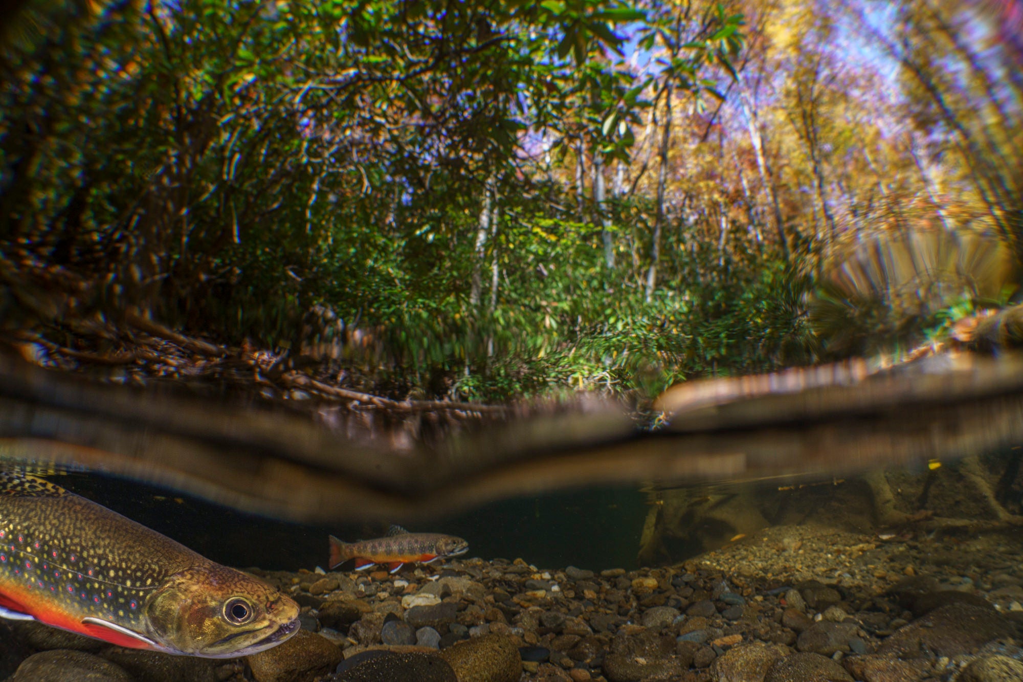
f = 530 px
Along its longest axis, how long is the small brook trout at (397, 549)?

approximately 13.9 cm

